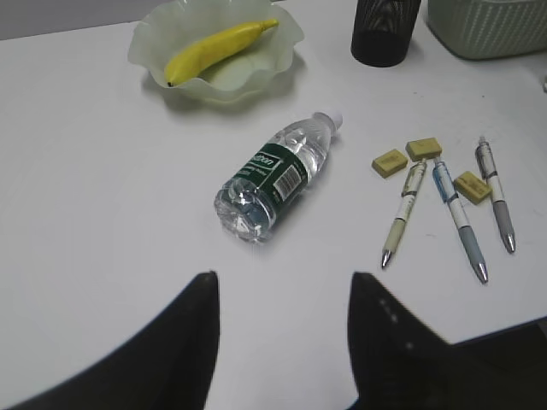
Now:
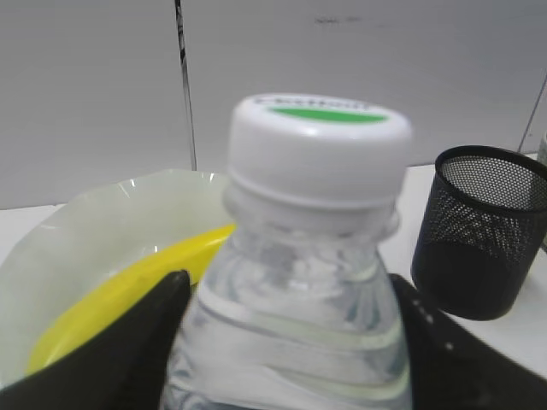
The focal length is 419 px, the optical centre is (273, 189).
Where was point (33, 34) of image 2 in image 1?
out of view
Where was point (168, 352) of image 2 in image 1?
on the gripper
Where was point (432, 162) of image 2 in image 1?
out of view
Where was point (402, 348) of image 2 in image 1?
on the gripper
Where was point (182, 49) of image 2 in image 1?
out of view
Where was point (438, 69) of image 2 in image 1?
out of view
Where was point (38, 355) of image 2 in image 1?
[168, 73]
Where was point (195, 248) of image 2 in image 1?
[228, 34]
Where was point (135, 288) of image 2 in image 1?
[202, 51]
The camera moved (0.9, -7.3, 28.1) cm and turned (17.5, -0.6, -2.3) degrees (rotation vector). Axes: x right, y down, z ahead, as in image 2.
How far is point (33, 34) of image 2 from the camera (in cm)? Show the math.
Match in image 1: out of view, so can't triangulate
Estimated depth ≈ 33.1 cm
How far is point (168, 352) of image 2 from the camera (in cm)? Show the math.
Match in image 1: it moves with the camera, so can't triangulate
Estimated depth ≈ 9.8 cm
